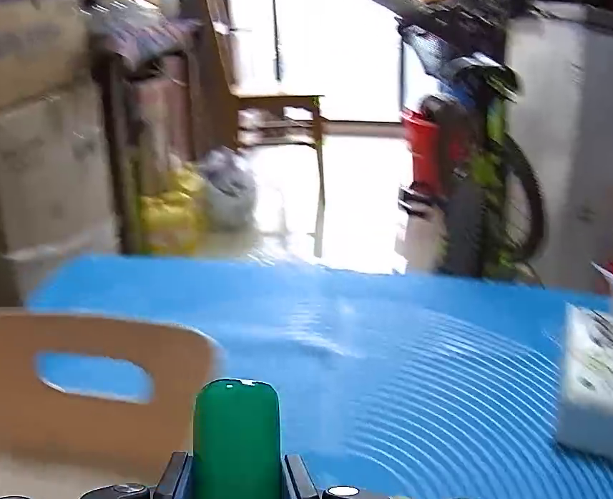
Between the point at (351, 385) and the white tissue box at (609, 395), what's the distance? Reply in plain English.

Around 0.204 metres.

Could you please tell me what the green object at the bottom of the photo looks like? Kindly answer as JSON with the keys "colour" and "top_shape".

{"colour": "green", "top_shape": "rounded"}

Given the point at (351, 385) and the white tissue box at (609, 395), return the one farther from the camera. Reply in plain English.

The point at (351, 385) lies farther out.

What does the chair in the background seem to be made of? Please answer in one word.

Wood

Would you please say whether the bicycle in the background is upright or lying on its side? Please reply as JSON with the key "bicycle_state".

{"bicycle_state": "upright"}

